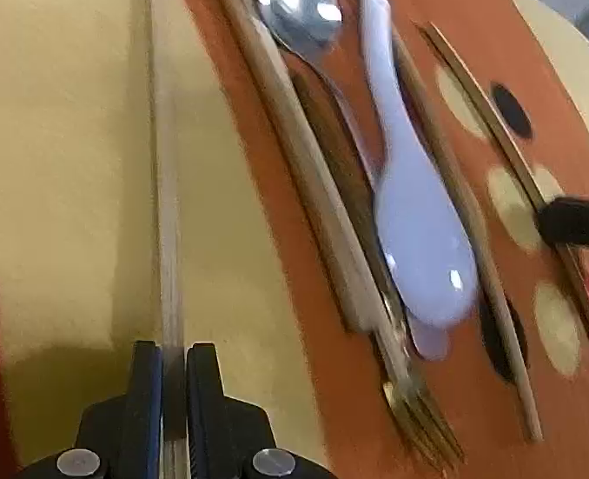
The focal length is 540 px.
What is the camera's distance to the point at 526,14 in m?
0.339

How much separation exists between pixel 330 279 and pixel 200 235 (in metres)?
0.043

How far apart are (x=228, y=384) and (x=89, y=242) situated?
52 mm

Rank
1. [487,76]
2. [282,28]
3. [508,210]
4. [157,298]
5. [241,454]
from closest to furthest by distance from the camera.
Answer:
1. [241,454]
2. [157,298]
3. [282,28]
4. [508,210]
5. [487,76]

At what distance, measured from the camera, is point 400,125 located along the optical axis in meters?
0.201

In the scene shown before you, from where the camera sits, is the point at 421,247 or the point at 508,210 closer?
the point at 421,247

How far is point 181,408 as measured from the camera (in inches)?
4.71

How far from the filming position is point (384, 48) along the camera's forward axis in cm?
21.5

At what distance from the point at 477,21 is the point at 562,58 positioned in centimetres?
10.0

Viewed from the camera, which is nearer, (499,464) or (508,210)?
(499,464)

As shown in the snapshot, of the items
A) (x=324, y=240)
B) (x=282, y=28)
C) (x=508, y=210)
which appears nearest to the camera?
(x=324, y=240)

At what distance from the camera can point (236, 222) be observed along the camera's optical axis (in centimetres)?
15.7

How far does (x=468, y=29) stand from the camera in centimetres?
27.9

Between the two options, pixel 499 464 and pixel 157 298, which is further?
pixel 499 464

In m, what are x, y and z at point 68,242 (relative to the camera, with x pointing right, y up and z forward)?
(-0.058, -0.001, 0.130)

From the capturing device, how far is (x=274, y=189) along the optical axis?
16.8 cm

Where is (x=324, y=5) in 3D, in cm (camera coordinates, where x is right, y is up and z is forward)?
(1.5, 8.9, 19.2)

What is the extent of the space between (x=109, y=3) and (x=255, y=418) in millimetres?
151

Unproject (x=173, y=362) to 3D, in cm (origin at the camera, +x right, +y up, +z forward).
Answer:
(-2.9, -3.0, 12.6)

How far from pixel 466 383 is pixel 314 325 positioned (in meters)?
0.064

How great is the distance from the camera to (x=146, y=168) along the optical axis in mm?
150

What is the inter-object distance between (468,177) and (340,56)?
7.3 centimetres

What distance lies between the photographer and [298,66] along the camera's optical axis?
0.196m
